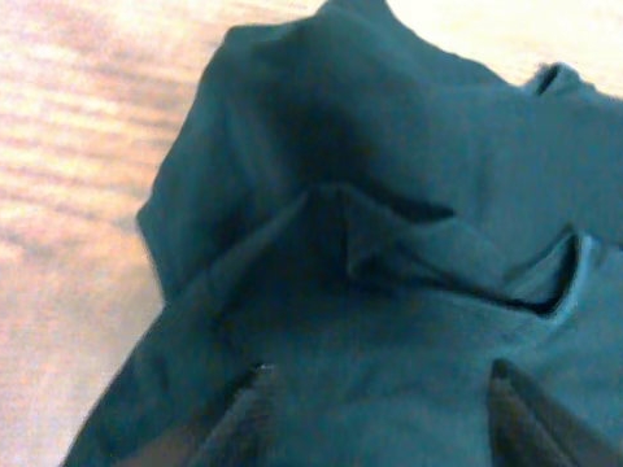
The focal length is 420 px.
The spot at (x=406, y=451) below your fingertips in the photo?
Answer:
yes
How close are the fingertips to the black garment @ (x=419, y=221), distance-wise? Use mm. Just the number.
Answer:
103
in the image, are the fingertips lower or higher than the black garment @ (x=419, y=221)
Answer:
lower
